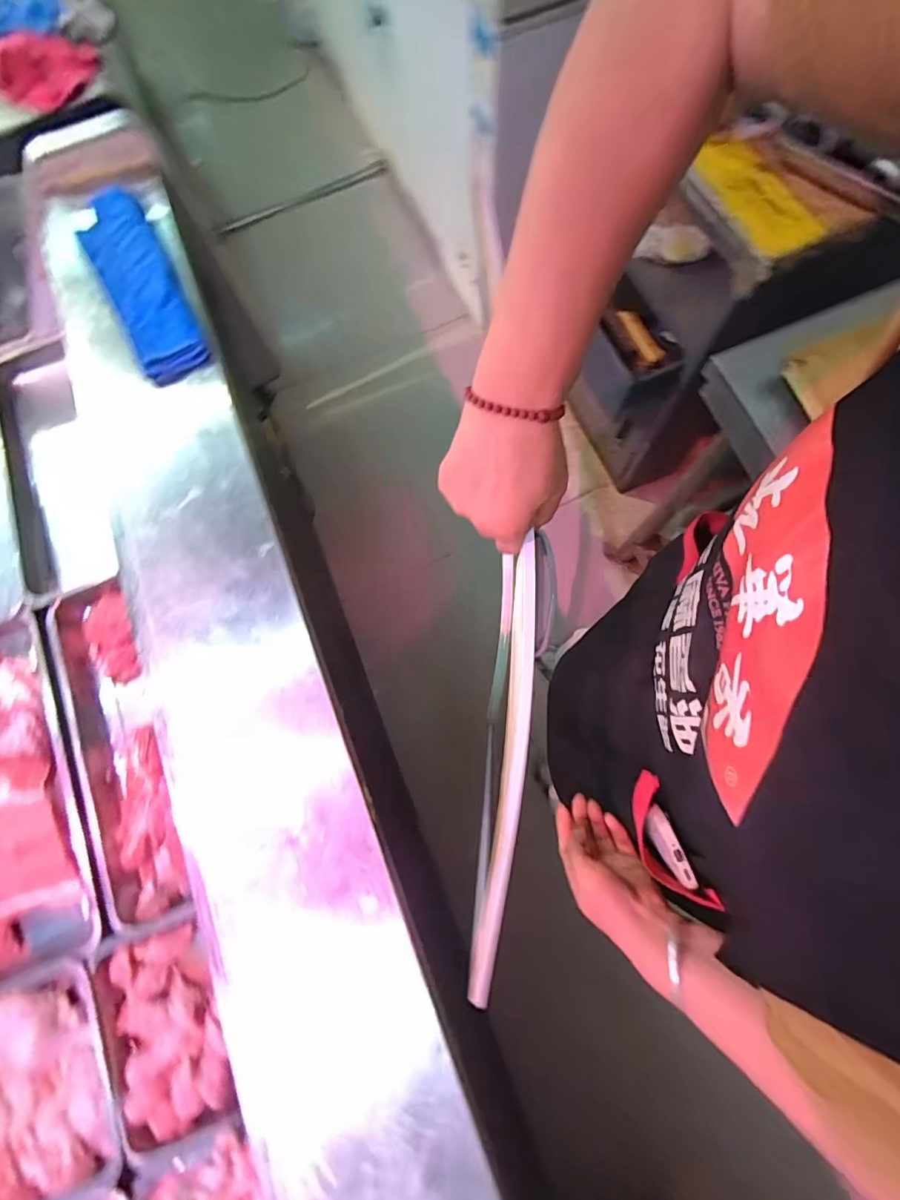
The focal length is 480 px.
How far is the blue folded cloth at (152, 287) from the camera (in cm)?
72.2
